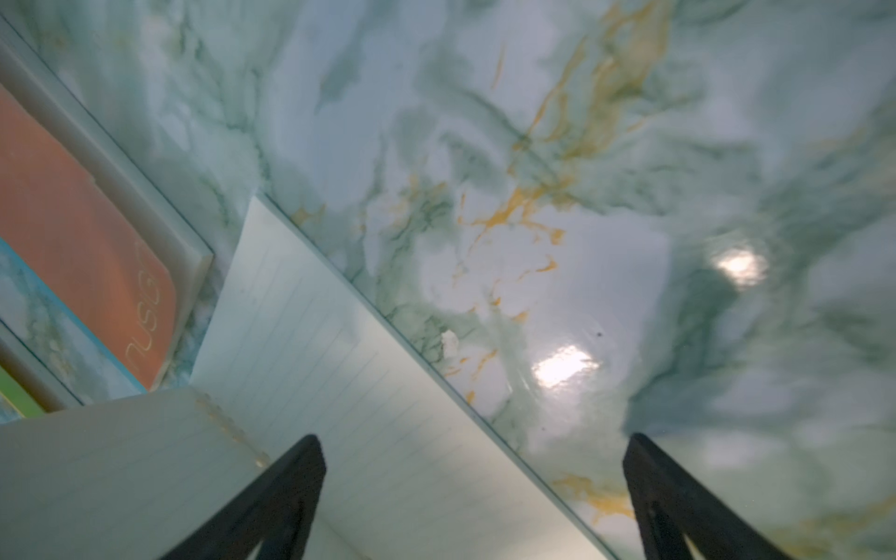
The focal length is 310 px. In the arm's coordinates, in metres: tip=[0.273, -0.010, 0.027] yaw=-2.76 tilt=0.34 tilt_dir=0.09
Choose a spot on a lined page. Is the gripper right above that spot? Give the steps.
Lined page: at (306, 366)
Where the gripper would land: (481, 403)
Gap right in the picture ≈ -0.081 m
Gap up in the picture ≈ -0.004 m
Picture right, in the arm's axes = (cos(yaw), sin(yaw)) = (cos(-2.76), sin(-2.76)) = (-0.928, -0.372)
Picture up, in the arm's axes = (-sin(yaw), cos(yaw)) = (0.372, -0.928)
Move = gap right * picture right + gap up * picture up = -0.081 * (-0.928, -0.372) + (-0.004) * (0.372, -0.928) = (0.074, 0.034) m
New position = tip + move = (0.273, -0.010) + (0.074, 0.034) = (0.347, 0.024) m
Distance to move = sqrt(0.074^2 + 0.034^2) = 0.081 m
Lined up (within 0.02 m)? 0.081 >= 0.02, so no
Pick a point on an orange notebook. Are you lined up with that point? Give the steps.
Orange notebook: at (101, 281)
Where the gripper would land: (481, 403)
Gap right in the picture ≈ -0.213 m
Gap up in the picture ≈ 0.018 m
Picture right, in the arm's axes = (cos(yaw), sin(yaw)) = (cos(-2.76), sin(-2.76)) = (-0.928, -0.372)
Picture up, in the arm's axes = (-sin(yaw), cos(yaw)) = (0.372, -0.928)
Move = gap right * picture right + gap up * picture up = -0.213 * (-0.928, -0.372) + 0.018 * (0.372, -0.928) = (0.204, 0.063) m
New position = tip + move = (0.273, -0.010) + (0.204, 0.063) = (0.477, 0.053) m
Distance to move = sqrt(0.204^2 + 0.063^2) = 0.214 m
Lined up (within 0.02 m)? 0.214 >= 0.02, so no
